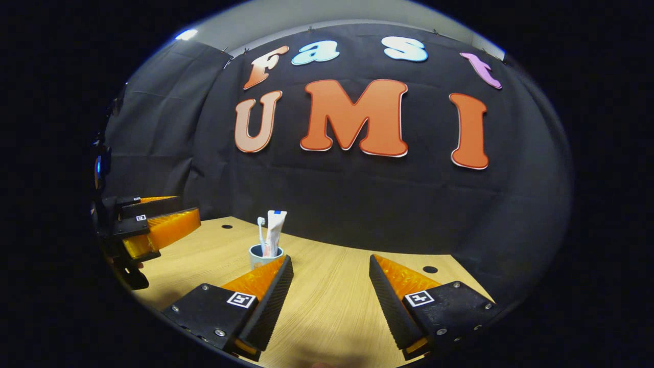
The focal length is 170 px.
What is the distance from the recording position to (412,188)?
42.5 centimetres

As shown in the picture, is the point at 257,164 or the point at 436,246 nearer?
the point at 436,246

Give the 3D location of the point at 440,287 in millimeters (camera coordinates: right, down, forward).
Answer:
(66, 67, 61)

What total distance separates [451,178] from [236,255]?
683mm

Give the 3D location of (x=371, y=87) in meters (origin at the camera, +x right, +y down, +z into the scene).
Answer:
(0.130, -0.351, 0.396)

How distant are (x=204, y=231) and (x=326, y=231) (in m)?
0.49

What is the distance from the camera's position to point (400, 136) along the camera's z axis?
404mm

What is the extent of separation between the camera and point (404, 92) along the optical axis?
368mm

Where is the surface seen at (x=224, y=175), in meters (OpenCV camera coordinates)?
(-0.500, -0.073, 0.666)

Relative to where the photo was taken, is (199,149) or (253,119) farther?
(199,149)

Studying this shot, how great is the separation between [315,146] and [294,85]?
0.29m

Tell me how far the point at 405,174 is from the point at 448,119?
0.24 metres

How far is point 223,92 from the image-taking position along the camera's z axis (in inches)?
21.40

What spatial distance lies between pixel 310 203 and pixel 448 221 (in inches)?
18.15

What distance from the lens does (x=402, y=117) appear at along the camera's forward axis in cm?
38.9

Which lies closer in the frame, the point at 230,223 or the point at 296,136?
the point at 296,136

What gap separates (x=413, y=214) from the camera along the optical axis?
440 mm

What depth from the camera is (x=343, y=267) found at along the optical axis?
0.41 meters

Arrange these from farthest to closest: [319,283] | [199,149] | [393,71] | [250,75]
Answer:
[199,149] → [250,75] → [393,71] → [319,283]

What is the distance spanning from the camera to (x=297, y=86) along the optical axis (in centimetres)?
46.7

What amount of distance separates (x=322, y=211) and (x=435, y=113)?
0.51m

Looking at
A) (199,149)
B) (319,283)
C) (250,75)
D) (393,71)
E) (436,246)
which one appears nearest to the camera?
(319,283)

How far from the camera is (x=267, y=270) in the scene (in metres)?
0.11
